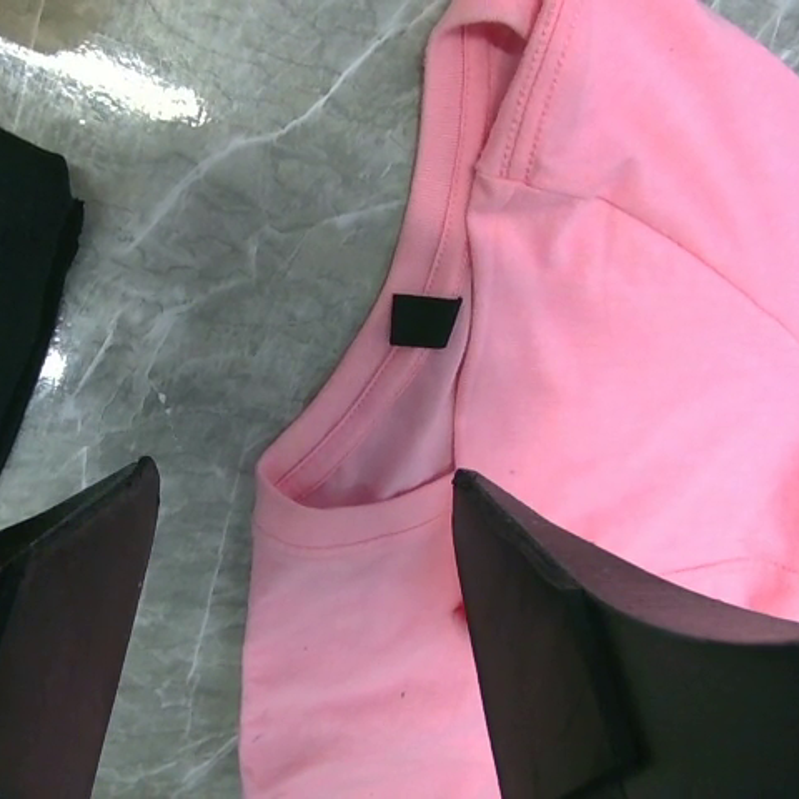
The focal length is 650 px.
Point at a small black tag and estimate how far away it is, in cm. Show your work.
Position in the image: (421, 320)
Opposite edges: (392, 319), (454, 324)
Span in pixels = √((454 - 392)² + (324 - 319)²) = 62 px
Real span ≈ 1.9 cm
Depth = focal length · real span / span in pixels = 650 · 1.9 / 62 = 19.9 cm
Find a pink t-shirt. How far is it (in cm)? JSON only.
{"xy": [636, 203], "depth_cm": 20.4}
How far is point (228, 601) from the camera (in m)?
0.23
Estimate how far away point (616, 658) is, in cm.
6.4
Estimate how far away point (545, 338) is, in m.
0.21
